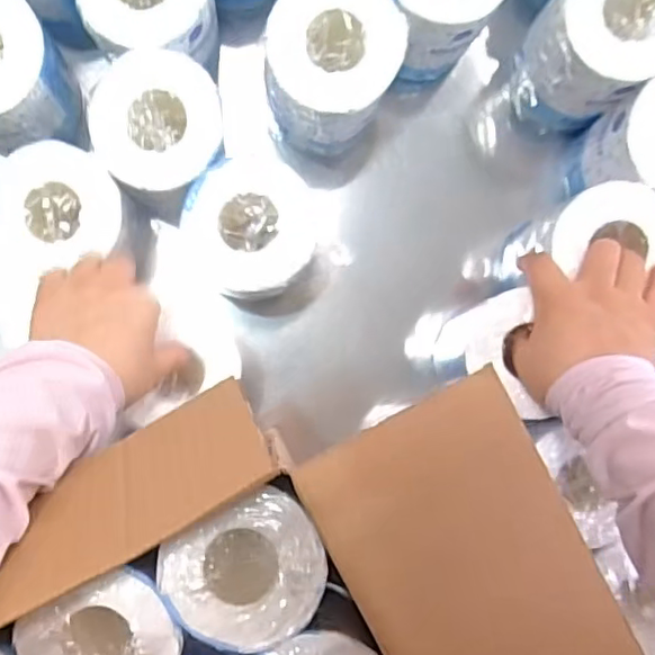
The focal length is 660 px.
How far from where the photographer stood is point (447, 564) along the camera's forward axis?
0.277 meters

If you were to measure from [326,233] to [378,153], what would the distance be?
8.2 centimetres

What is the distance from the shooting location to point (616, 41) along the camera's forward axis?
53.1cm

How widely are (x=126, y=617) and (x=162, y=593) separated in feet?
0.093

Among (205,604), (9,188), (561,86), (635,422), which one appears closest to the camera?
(205,604)

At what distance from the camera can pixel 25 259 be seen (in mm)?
477

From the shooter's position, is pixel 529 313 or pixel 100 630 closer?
pixel 100 630

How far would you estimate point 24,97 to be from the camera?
49.1 centimetres

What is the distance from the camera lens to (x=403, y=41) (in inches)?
19.98

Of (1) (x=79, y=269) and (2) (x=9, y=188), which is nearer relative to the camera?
(1) (x=79, y=269)

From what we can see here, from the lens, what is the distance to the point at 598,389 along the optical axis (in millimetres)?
444

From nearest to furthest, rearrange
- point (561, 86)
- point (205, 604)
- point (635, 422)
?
point (205, 604) < point (635, 422) < point (561, 86)

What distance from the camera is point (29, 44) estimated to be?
1.608ft

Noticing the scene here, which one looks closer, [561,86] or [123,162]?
[123,162]

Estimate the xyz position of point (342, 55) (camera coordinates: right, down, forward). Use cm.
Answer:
(0.8, -19.1, 50.7)

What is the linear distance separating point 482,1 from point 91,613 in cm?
49.6

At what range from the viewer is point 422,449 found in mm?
287

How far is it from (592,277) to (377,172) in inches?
8.37

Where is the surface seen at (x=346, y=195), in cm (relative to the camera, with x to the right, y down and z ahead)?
(1.4, -11.5, 61.9)

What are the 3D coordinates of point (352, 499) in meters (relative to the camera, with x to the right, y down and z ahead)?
(0.010, 0.074, 0.280)

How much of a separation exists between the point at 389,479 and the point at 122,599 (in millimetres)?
197

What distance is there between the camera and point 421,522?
28.0cm

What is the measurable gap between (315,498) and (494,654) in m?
0.099
